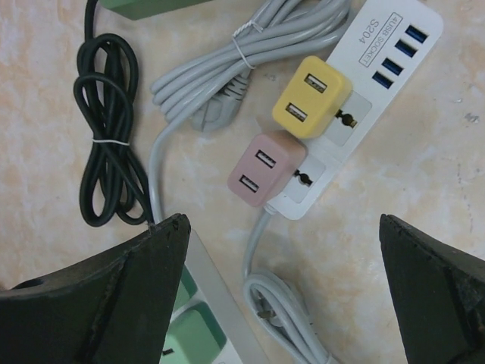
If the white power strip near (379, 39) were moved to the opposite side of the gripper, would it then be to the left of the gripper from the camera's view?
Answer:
yes
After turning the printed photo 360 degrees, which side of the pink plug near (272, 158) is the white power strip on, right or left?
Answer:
right
